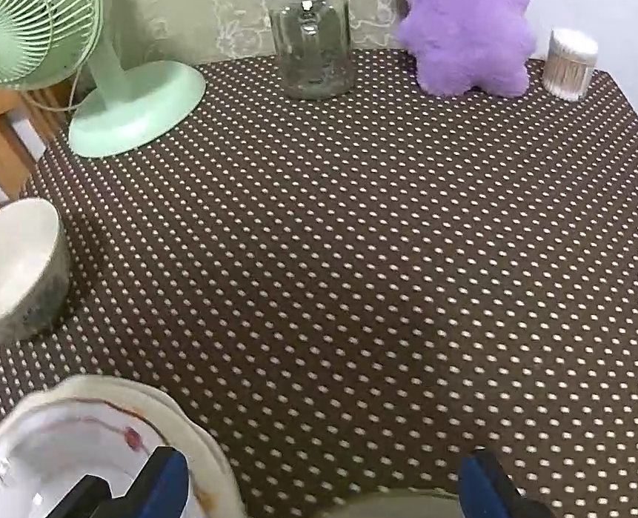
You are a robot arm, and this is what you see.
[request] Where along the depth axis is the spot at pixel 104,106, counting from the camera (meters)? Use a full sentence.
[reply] From the lens, the spot at pixel 104,106 is about 0.468 m away.
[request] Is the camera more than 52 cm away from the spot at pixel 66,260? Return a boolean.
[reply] False
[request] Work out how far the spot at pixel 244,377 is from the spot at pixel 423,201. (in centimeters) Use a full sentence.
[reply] The segment joining the spot at pixel 244,377 and the spot at pixel 423,201 has a length of 19.2 cm.
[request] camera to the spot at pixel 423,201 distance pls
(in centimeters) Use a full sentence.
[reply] The estimated depth of the spot at pixel 423,201 from the camera is 35.3 cm.
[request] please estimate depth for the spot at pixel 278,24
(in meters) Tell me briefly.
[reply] The depth of the spot at pixel 278,24 is 0.382 m.
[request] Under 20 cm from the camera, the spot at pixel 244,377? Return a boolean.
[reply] False
